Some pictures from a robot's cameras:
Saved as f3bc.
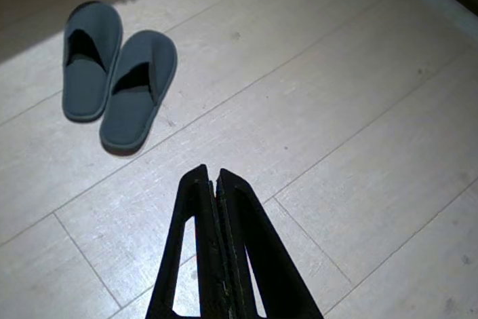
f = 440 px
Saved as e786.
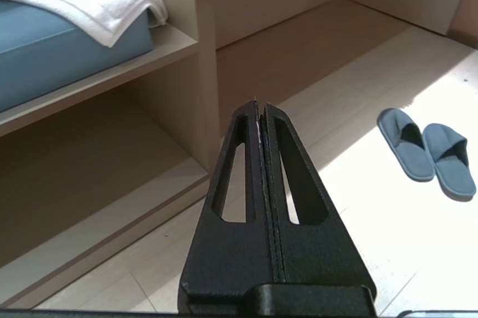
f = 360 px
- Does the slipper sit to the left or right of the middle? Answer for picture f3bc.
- Left.
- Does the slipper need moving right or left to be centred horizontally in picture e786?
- Left.
